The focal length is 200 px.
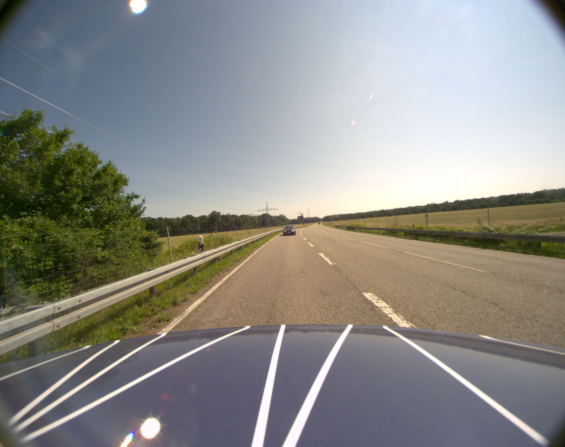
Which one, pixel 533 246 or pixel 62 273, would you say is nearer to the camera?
pixel 62 273

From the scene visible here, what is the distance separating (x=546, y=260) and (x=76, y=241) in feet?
53.1

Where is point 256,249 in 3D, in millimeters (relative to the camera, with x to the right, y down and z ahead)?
(-1775, 1576, 13223)

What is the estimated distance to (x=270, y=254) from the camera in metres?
10.9

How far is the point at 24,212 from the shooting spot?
5438mm

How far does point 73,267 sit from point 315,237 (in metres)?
21.0

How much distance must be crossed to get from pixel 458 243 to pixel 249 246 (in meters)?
13.4

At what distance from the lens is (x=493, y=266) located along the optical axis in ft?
23.1

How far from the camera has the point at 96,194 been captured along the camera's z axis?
696cm

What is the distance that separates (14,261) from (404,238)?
20883 millimetres

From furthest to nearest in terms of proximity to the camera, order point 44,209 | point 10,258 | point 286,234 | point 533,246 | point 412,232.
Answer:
point 286,234 → point 412,232 → point 533,246 → point 44,209 → point 10,258

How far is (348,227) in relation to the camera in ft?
127

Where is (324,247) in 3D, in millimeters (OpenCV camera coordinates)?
(2754, 1485, 13523)

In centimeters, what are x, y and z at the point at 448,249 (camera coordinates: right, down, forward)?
(937, 132, 1126)

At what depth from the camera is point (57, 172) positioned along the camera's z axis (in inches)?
221

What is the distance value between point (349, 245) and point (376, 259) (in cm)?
556

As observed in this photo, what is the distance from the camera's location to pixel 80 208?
6519mm

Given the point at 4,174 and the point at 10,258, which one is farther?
the point at 4,174

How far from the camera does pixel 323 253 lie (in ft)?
35.9

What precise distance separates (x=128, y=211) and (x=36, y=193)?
2.75 m

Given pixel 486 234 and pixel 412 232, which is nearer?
pixel 486 234

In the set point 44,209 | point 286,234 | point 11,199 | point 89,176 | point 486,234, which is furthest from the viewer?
point 286,234

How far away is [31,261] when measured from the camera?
4486 millimetres
